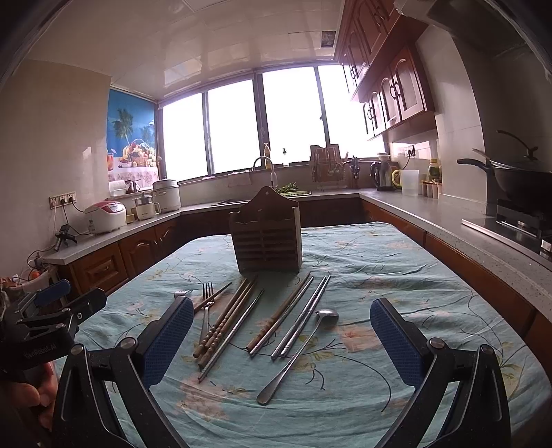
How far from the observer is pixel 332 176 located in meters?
1.62

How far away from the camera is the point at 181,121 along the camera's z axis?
1891mm

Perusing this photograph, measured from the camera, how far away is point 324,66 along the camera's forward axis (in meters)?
1.61

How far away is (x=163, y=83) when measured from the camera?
151.3cm

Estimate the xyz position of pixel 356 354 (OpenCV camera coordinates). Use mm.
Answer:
(82, 128, 192)

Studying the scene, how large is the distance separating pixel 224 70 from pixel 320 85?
97.1cm

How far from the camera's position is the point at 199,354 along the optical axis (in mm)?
213

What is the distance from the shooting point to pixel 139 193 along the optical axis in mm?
1559

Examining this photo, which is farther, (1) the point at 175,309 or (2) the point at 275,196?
(2) the point at 275,196

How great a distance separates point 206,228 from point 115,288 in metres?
0.80

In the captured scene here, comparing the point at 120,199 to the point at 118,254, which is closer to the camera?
the point at 118,254

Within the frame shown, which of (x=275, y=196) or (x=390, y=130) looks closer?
(x=275, y=196)

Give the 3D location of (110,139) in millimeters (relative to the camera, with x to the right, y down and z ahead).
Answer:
(-1500, -855, 1274)

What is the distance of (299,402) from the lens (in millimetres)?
145

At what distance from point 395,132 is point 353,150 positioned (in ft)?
2.00

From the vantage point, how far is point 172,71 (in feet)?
4.42

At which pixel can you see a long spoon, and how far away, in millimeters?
[296, 355], 207 millimeters

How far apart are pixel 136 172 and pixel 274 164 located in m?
1.38
